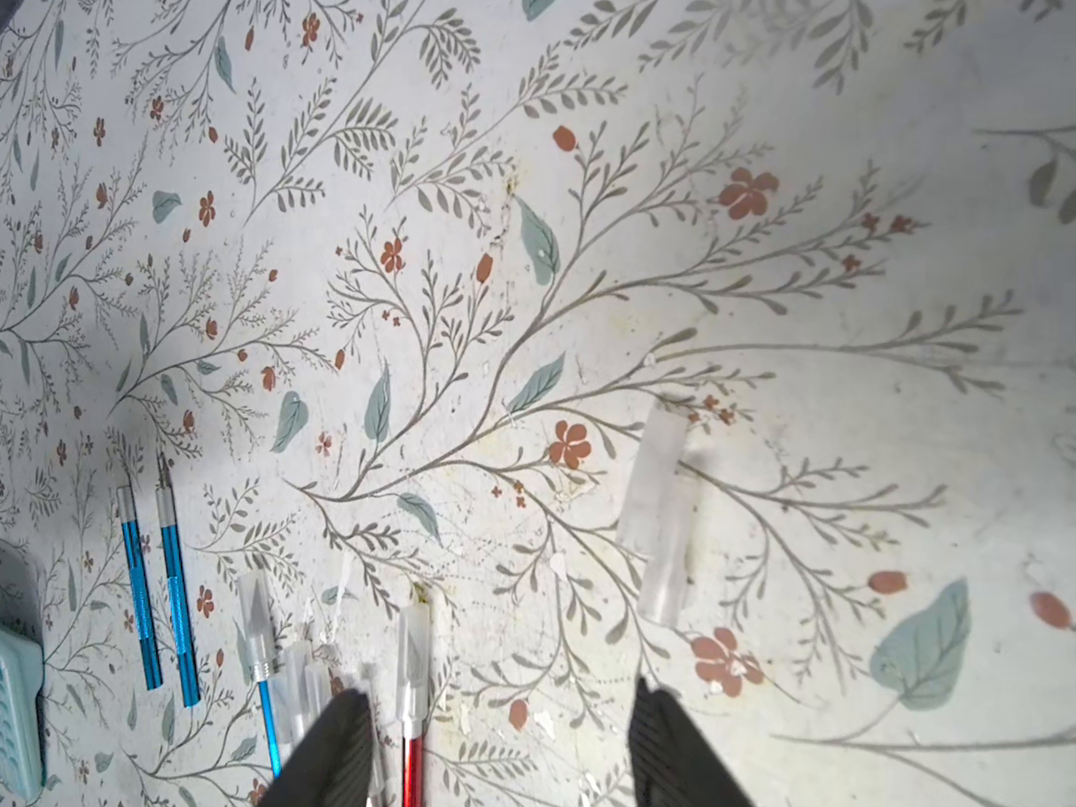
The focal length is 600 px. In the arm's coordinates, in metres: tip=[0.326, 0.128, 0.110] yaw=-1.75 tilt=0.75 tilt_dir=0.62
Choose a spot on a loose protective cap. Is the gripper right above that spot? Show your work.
Loose protective cap: pixel (655, 507)
Spot straight below the gripper: (698, 577)
Error right in the picture: about -0.012 m
Error up in the picture: about 0.019 m
Picture right, in the arm's axes = (cos(yaw), sin(yaw)) = (cos(-1.75), sin(-1.75)) = (-0.178, -0.984)
Picture up, in the arm's axes = (-sin(yaw), cos(yaw)) = (0.984, -0.178)
Move = error right * picture right + error up * picture up = -0.012 * (-0.178, -0.984) + 0.019 * (0.984, -0.178) = (0.021, 0.008) m
Target = tip + move = (0.326, 0.128) + (0.021, 0.008) = (0.347, 0.136) m
Length of the move = sqrt(0.021^2 + 0.008^2) = 0.022 m
Lined up (within 0.02 m)? 0.022 >= 0.02, so no
